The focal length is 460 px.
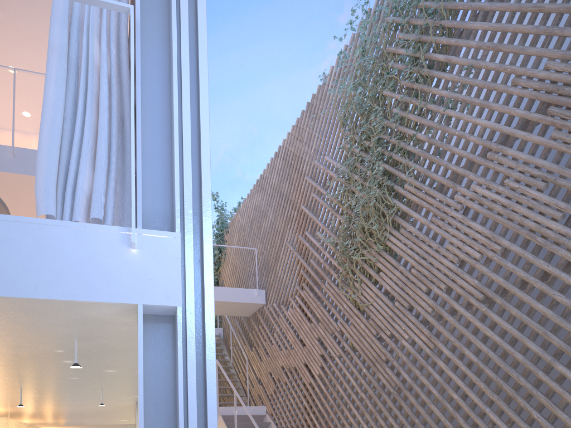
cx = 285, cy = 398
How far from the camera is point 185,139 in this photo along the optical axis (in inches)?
40.3

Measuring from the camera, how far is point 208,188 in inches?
40.4

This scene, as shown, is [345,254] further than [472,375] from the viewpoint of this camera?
Yes

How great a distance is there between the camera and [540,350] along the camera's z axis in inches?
81.7

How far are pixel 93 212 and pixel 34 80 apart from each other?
3420 millimetres

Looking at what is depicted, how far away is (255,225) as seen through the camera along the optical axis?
562 centimetres

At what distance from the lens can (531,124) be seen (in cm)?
219

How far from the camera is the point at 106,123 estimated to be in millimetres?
1063

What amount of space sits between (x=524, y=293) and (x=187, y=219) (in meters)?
1.76

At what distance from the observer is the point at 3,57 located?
3222 mm

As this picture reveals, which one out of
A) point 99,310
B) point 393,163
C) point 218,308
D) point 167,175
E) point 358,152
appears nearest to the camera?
point 99,310

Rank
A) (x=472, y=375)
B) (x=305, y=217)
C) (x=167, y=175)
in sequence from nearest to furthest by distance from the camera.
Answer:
(x=167, y=175) < (x=472, y=375) < (x=305, y=217)

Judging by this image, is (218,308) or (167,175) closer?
(167,175)

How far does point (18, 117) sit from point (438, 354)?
153 inches

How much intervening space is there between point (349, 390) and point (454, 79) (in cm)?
202

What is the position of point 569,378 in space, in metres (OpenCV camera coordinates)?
(1.21, -0.09, 1.95)

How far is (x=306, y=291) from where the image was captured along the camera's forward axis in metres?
4.21

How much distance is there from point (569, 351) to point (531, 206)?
71 centimetres

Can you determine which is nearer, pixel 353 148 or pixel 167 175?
pixel 167 175

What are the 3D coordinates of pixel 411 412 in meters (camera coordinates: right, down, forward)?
(0.79, 0.09, 2.87)

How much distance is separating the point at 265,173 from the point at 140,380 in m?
5.05

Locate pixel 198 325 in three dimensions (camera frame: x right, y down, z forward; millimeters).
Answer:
(-190, -160, 1008)

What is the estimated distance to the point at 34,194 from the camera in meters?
2.86
